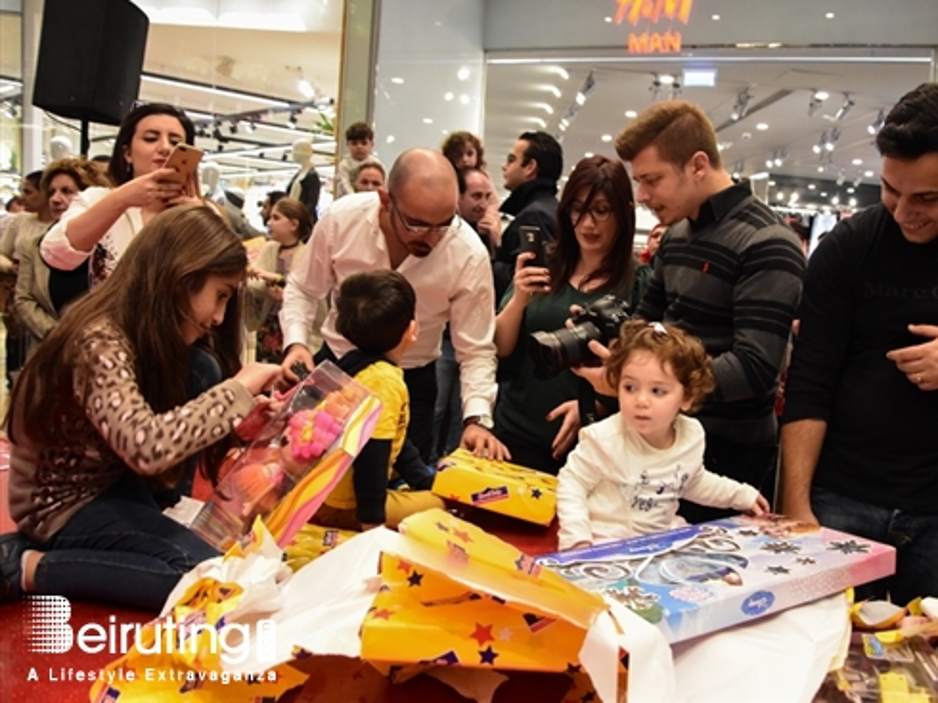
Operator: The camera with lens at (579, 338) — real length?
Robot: 0.22 meters
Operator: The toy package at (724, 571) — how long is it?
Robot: 0.51 meters
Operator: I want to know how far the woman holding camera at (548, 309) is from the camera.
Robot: 2.74 meters
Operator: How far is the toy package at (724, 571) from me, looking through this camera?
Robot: 1.60 meters
